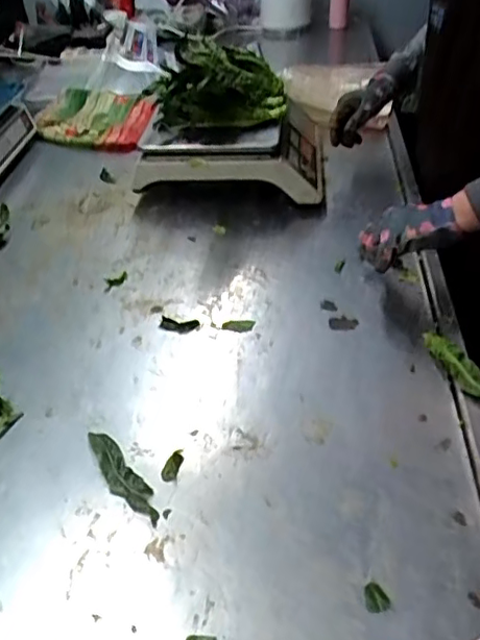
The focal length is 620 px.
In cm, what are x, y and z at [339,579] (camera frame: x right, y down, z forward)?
(8.3, 21.7, 52.4)

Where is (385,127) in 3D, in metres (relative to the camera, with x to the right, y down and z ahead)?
(0.282, -0.373, 1.204)

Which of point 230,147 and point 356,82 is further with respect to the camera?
point 356,82

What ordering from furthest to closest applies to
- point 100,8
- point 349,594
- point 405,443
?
1. point 100,8
2. point 405,443
3. point 349,594

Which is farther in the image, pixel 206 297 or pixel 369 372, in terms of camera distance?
pixel 206 297

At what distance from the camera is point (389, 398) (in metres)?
0.686

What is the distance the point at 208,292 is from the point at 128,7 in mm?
1431

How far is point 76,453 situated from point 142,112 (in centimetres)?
93.3

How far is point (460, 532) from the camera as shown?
54.7 cm

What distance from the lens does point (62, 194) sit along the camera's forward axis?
110.1 cm

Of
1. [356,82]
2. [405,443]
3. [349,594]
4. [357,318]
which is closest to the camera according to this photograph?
[349,594]

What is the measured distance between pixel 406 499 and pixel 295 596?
0.141 m

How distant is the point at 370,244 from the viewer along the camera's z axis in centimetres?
77.4

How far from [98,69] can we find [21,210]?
32.95 inches

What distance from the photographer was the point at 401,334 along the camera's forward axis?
0.769 metres

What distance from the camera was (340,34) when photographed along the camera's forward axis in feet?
6.507

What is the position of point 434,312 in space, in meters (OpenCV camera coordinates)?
(0.248, -0.010, 0.797)

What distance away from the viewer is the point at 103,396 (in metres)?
0.704

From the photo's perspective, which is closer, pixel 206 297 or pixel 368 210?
pixel 206 297

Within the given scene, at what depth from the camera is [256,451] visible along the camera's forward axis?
63.4 cm

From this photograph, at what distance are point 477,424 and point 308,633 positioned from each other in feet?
0.886

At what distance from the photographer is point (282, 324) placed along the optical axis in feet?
2.579

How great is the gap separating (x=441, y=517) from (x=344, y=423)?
13.6 centimetres
